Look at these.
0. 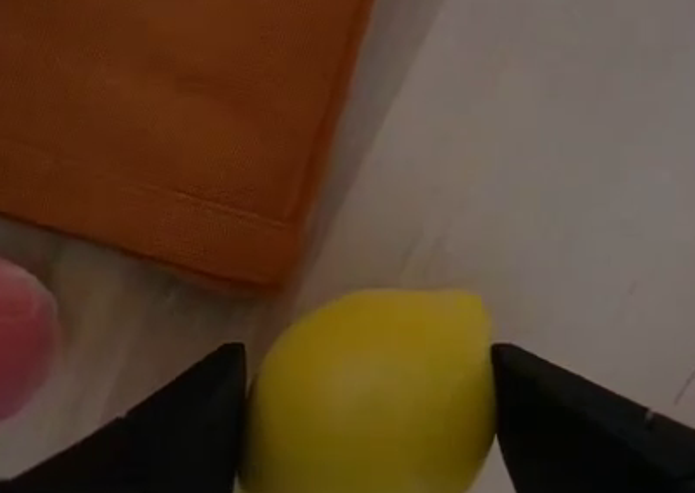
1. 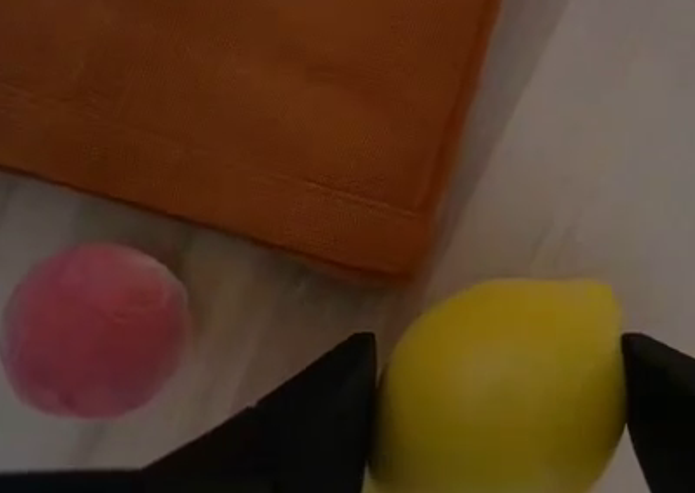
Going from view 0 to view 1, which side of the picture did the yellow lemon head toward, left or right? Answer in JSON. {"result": "right"}
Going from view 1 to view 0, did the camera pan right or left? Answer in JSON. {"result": "right"}
